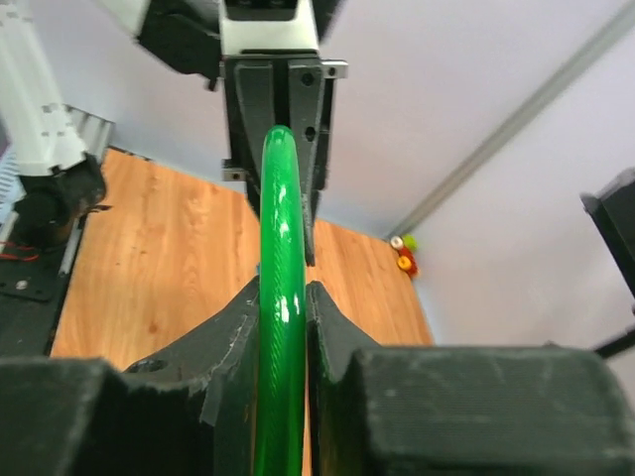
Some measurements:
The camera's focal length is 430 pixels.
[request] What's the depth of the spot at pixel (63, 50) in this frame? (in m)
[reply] About 0.680 m from the camera.
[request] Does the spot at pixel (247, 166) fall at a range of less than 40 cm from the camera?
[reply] yes
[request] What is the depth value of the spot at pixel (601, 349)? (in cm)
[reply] 49.2 cm or so.
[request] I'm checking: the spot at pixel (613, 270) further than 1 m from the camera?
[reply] no
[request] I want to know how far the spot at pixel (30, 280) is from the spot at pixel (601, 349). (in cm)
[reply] It comes to 68.8 cm.
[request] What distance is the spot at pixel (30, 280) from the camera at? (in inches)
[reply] The spot at pixel (30, 280) sits about 20.4 in away.
